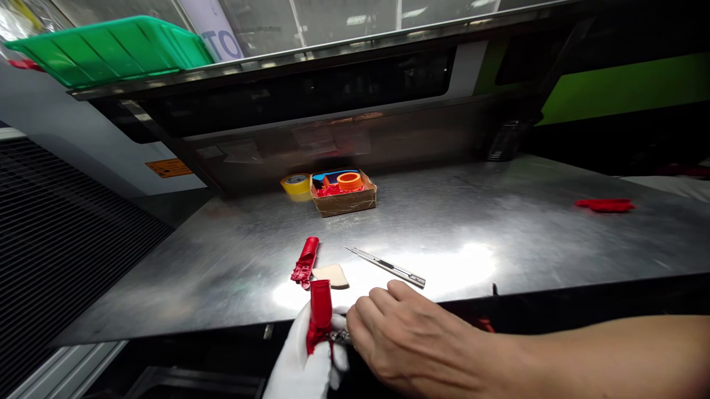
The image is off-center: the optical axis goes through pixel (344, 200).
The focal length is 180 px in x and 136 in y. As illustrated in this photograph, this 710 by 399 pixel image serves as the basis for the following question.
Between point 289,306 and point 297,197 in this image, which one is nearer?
point 289,306

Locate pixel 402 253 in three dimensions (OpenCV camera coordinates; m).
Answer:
(0.109, 0.132, 0.330)

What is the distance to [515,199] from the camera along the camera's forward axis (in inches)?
16.53

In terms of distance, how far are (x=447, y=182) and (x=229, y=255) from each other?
629 millimetres

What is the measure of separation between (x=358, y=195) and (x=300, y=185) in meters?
0.247

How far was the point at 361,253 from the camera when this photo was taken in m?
0.341

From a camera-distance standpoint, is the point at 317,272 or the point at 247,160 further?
the point at 247,160

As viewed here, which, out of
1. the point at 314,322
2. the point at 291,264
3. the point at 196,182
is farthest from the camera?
the point at 196,182

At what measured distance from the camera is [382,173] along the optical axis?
67.9 centimetres

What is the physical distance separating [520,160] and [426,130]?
0.362 m

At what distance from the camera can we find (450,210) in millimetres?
419

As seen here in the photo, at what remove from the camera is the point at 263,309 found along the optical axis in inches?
10.98

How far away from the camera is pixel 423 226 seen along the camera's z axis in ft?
1.264

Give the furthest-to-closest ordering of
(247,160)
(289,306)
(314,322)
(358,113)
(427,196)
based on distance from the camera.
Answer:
(247,160), (358,113), (427,196), (289,306), (314,322)

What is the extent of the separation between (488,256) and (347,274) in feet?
0.813

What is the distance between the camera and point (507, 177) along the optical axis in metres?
0.510

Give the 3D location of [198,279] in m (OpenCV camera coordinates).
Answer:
(-0.292, 0.210, 0.352)

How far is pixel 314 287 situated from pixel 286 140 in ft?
2.012

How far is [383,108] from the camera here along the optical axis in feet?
1.737

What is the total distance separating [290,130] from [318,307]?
0.594 m

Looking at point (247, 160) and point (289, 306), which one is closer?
point (289, 306)

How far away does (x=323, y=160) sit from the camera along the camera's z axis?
25.19 inches

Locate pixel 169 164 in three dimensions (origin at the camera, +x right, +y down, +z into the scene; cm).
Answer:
(-62.5, -17.4, 62.9)
